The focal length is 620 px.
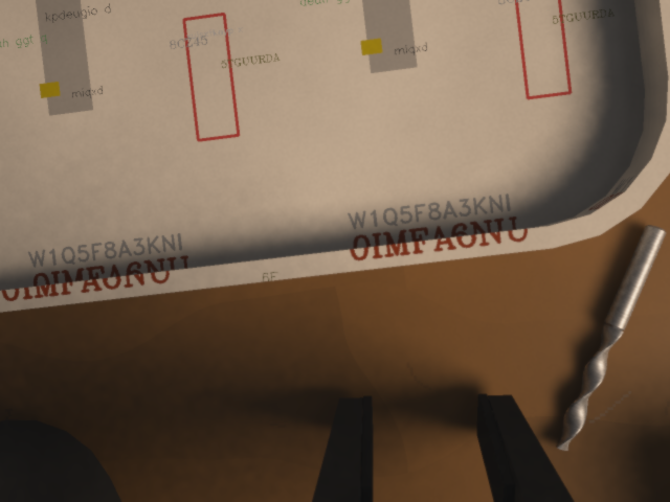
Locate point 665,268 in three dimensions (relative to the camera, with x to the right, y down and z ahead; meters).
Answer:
(0.079, 0.004, 0.146)

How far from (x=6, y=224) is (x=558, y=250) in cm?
13.6

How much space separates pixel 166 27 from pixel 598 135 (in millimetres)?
107

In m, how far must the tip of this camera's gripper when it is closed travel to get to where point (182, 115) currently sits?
0.09

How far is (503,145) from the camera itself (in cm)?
14.6

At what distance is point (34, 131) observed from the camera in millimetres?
157

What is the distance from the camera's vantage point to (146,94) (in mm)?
155

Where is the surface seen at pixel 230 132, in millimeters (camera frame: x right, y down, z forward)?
(-25, -29, 153)

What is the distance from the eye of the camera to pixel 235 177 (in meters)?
0.15

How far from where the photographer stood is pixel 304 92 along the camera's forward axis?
5.93 inches

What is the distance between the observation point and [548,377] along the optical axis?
149 mm

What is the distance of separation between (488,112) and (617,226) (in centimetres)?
4.1

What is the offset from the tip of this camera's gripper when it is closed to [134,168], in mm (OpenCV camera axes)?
(-71, -59, 7)

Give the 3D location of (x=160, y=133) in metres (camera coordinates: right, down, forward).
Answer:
(-0.042, -0.029, 0.154)

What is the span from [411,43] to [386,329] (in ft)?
0.23

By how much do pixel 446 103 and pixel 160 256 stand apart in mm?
79

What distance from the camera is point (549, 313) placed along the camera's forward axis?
0.487 ft

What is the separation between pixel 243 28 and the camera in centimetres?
15.2

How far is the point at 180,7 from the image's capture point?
0.504ft

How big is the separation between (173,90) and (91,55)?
22 mm
